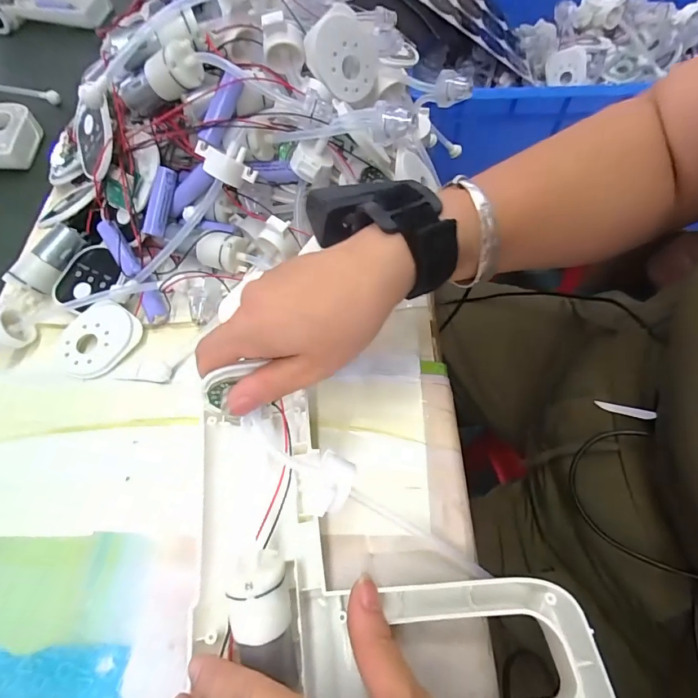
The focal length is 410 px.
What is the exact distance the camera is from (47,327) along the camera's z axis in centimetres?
31.3

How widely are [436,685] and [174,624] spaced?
0.444ft

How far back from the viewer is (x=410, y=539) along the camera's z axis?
0.751 ft

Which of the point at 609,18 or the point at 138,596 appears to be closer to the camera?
the point at 138,596

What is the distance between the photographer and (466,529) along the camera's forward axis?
235 millimetres

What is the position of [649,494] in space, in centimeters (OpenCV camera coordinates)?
(20.0, 9.7, 27.7)

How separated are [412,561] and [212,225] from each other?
0.272m

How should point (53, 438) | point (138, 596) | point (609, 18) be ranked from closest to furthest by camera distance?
1. point (138, 596)
2. point (53, 438)
3. point (609, 18)

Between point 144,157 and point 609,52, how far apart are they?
2.158ft

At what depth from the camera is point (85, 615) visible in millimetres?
220

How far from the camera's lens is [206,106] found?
0.914 ft

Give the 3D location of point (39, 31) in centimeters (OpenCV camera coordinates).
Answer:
(-43.0, -44.1, 57.6)

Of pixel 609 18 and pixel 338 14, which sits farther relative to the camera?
pixel 609 18

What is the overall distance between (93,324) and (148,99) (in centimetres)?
16.3

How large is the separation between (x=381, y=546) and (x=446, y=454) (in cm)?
6.6

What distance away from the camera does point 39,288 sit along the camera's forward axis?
0.310 metres

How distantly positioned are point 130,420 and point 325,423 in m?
0.128

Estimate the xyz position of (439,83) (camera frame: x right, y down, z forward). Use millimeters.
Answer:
(69, -203, 317)

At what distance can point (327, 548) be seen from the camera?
0.232 metres

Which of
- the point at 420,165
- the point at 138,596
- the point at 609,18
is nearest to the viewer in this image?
the point at 138,596

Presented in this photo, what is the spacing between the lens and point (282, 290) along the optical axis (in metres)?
0.206

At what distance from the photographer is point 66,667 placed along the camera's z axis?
210 mm

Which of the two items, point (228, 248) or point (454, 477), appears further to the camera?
point (228, 248)
